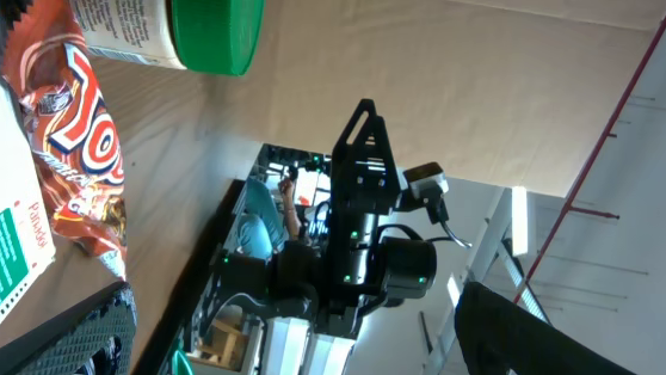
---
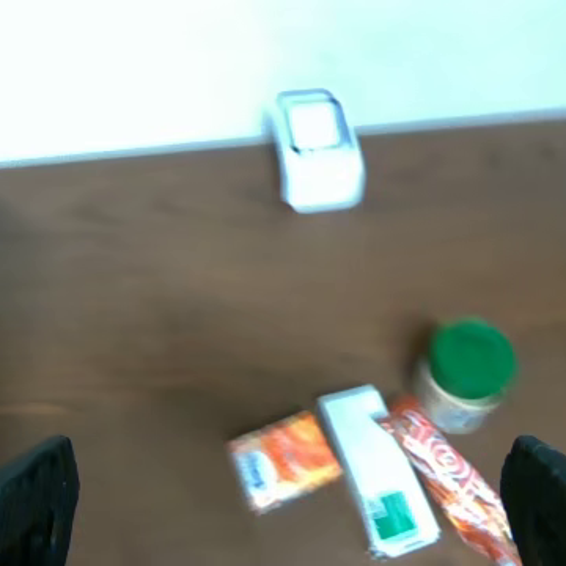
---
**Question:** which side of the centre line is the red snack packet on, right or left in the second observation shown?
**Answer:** right

